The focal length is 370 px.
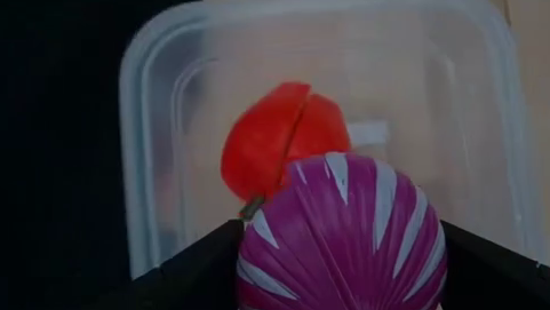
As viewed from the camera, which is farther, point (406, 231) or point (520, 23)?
point (520, 23)

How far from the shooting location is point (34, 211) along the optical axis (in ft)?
0.636

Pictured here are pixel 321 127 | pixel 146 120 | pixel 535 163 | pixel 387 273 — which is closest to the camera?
pixel 387 273

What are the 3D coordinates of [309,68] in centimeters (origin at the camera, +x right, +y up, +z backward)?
(1.9, 4.6, -20.0)

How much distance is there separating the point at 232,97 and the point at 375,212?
13.9 cm

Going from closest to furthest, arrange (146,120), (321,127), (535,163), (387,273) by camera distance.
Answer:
(387,273) < (146,120) < (321,127) < (535,163)

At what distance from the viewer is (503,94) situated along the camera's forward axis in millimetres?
117

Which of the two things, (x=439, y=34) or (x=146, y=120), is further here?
(x=439, y=34)

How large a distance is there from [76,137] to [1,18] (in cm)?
7.5

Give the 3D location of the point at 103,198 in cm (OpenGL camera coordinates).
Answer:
(-8.7, -2.3, -19.5)

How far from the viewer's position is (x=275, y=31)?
0.203 metres

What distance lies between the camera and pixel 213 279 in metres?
0.077

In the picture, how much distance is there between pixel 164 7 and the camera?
20.6cm

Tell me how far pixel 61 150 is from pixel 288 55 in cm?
12.9

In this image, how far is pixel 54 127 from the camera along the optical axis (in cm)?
20.2

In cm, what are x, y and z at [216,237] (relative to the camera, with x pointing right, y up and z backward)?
(-1.4, -2.0, -9.1)

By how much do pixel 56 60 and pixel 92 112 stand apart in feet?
0.112

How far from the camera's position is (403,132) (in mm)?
194

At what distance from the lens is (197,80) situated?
0.202 m

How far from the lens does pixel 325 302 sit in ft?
0.240

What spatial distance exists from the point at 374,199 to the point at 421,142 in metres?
0.132

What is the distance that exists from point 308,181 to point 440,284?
38 millimetres

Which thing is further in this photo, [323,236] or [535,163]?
[535,163]
